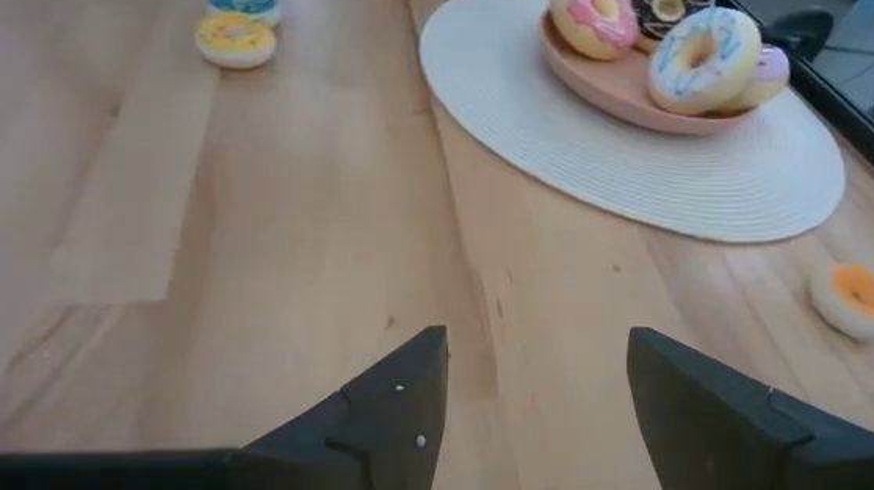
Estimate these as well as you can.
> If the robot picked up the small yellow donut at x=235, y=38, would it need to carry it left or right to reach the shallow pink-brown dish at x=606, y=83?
right
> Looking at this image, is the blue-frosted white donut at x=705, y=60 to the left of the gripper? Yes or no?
No.
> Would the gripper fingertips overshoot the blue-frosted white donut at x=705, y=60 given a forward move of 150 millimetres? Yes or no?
No.
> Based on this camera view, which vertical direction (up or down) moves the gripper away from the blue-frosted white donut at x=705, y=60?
down
